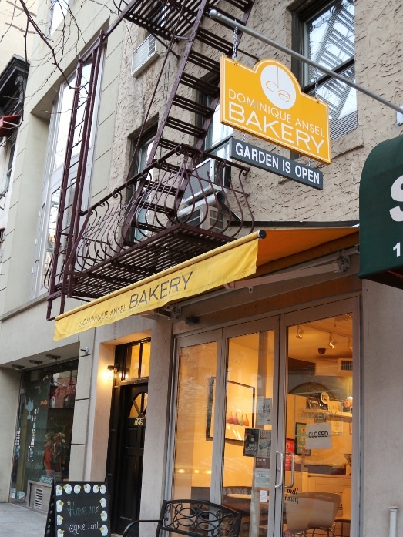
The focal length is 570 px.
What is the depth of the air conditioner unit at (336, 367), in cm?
578.1
